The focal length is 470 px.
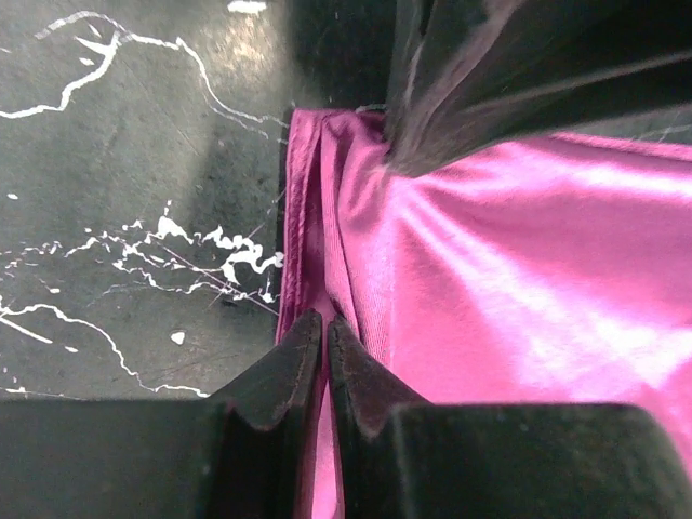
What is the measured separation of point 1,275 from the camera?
0.444ft

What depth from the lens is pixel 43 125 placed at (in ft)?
0.415

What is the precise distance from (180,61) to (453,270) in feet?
0.352

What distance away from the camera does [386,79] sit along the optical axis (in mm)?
141

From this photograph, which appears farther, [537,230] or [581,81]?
[537,230]

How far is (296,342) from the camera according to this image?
0.367 ft

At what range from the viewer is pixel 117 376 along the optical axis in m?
0.152

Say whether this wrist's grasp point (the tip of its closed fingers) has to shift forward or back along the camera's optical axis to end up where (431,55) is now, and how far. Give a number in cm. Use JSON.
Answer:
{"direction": "back", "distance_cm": 6.0}

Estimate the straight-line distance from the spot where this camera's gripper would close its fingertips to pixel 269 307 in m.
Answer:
0.019

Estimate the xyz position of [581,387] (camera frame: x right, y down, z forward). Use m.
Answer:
(0.094, 0.051, 0.189)

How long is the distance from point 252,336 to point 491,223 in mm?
89

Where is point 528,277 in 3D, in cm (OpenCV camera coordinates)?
(6.4, 0.6, 16.7)

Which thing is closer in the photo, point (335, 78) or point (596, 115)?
point (596, 115)

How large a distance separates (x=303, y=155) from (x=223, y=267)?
0.043m

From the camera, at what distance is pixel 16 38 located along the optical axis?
11.9 centimetres

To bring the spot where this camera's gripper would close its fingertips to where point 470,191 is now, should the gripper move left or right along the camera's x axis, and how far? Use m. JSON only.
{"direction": "right", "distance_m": 0.048}

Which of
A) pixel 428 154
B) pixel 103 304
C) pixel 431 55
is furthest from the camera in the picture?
pixel 103 304

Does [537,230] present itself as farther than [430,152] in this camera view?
Yes

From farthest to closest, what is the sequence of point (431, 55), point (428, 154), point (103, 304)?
1. point (103, 304)
2. point (428, 154)
3. point (431, 55)

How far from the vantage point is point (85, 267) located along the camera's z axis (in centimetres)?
14.0

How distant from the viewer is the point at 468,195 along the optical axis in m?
0.153

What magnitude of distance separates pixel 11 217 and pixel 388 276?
115mm

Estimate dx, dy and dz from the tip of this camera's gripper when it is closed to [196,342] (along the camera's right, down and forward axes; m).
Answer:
(-0.042, 0.008, 0.004)

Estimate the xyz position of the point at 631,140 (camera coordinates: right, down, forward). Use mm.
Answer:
(97, -40, 161)

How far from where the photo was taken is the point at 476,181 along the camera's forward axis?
0.498 feet

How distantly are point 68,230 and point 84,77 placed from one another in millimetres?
44

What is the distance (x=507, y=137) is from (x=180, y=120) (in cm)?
9.0
